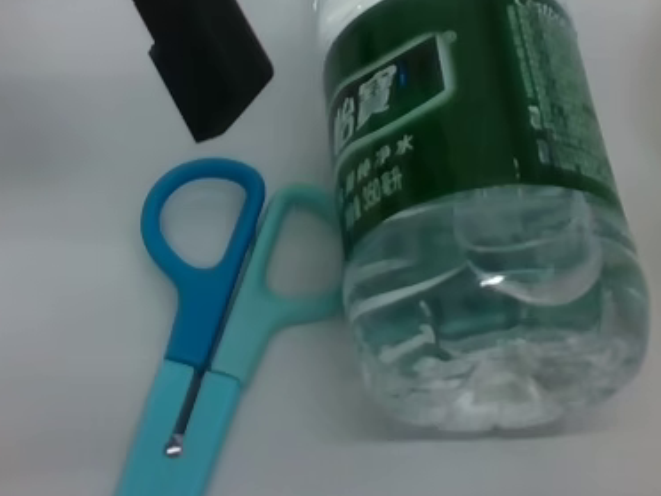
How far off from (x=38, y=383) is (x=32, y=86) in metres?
0.082

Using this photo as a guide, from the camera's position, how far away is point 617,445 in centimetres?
24.4

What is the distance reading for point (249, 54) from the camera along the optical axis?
0.601ft

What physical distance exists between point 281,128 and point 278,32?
3.3cm

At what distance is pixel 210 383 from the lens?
0.232 meters

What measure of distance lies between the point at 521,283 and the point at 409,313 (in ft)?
0.070

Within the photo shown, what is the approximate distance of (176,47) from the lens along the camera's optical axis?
0.186m

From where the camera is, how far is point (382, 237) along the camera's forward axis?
21.1 cm

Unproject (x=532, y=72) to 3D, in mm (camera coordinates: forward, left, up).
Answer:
(220, -41, 36)

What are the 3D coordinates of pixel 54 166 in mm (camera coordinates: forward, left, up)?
(262, 68, 20)

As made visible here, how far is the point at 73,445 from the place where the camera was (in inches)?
8.94

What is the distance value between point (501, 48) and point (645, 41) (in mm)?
106

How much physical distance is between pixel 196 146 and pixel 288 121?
0.025m

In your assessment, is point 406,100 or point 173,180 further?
point 173,180

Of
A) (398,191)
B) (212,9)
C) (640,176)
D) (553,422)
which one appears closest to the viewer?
(212,9)

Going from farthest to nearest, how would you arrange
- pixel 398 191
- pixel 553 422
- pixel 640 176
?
1. pixel 640 176
2. pixel 553 422
3. pixel 398 191

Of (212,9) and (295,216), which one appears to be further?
(295,216)

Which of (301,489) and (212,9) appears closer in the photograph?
(212,9)

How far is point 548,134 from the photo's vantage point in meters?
0.212

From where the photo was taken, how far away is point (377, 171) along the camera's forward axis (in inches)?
8.60

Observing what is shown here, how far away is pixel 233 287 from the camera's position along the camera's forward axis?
0.814 ft

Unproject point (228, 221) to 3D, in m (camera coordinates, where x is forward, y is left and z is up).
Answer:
(0.259, 0.025, 0.006)
